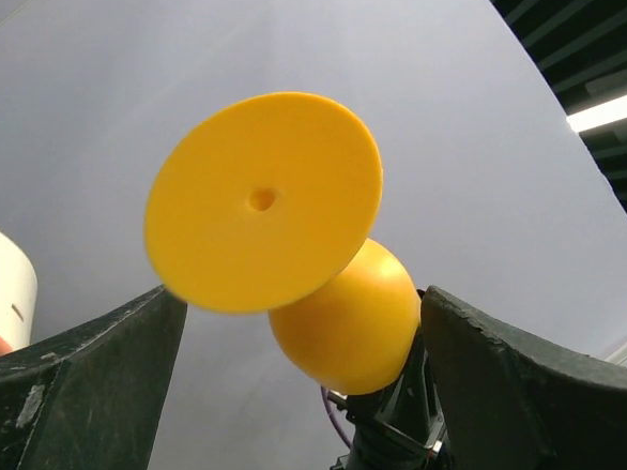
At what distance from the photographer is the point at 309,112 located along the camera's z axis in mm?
122

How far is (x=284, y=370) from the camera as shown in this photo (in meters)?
0.652

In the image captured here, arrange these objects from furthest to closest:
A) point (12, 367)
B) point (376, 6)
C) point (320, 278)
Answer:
point (376, 6), point (320, 278), point (12, 367)

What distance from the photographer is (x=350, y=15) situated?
0.619 meters

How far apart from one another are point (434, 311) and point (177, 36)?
0.637 m

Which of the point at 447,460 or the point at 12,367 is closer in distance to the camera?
the point at 12,367

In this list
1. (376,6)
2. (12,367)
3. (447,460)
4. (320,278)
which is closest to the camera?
(12,367)

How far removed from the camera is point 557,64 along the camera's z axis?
2.038m

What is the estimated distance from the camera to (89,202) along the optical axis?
2.079ft

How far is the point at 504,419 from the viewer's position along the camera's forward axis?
0.084 m

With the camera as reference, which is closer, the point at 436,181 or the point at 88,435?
the point at 88,435

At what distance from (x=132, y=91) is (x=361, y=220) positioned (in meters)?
0.632

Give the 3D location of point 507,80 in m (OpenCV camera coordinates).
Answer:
(0.286, -0.227, 0.621)

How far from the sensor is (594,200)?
0.641 m

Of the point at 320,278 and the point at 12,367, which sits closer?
the point at 12,367

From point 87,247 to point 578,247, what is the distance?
759 mm

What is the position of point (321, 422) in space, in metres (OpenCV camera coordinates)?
(0.013, 0.298, 0.659)

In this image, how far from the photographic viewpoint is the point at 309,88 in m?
0.623

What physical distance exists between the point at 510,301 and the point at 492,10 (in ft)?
1.425

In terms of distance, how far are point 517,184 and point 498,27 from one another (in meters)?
0.231

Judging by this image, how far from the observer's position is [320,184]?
0.112m

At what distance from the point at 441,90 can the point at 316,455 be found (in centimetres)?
59.8

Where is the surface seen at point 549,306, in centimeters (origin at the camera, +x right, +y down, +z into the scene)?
(37.0, 11.3, 65.6)
